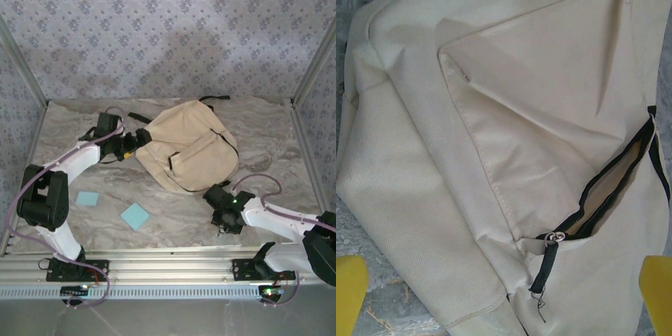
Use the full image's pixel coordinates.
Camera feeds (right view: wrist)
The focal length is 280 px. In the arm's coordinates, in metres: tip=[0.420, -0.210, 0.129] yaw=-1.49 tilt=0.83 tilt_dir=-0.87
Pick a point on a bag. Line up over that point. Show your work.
Bag: at (482, 140)
Spot straight below the gripper: (400, 228)
Offset right in the image ≈ 0.047 m
Offset up in the image ≈ 0.053 m
Image right, in the arm's axes = (cos(yaw), sin(yaw)) = (cos(-1.49), sin(-1.49)) = (0.081, -0.997)
Image up, in the arm's axes = (-sin(yaw), cos(yaw)) = (0.997, 0.081)
Move = offset right · image right + offset up · image up = 0.047 · (0.081, -0.997) + 0.053 · (0.997, 0.081) = (0.057, -0.043) m
Goal = tip + move = (0.420, -0.210) + (0.057, -0.043) = (0.477, -0.253) m
Length of the move = √(0.057² + (-0.043)²) = 0.071 m
Already lined up (within 0.02 m)? 0.071 ≥ 0.02, so no
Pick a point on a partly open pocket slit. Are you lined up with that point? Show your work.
Partly open pocket slit: at (621, 182)
Spot straight below the gripper: (400, 228)
Offset right in the image ≈ 0.210 m
Offset up in the image ≈ 0.020 m
Image right, in the arm's axes = (cos(yaw), sin(yaw)) = (cos(-1.49), sin(-1.49)) = (0.081, -0.997)
Image up, in the arm's axes = (-sin(yaw), cos(yaw)) = (0.997, 0.081)
Move = offset right · image right + offset up · image up = 0.210 · (0.081, -0.997) + 0.020 · (0.997, 0.081) = (0.037, -0.208) m
Goal = tip + move = (0.420, -0.210) + (0.037, -0.208) = (0.457, -0.418) m
Length of the move = √(0.037² + (-0.208)²) = 0.211 m
Lined up (within 0.02 m)? 0.211 ≥ 0.02, so no
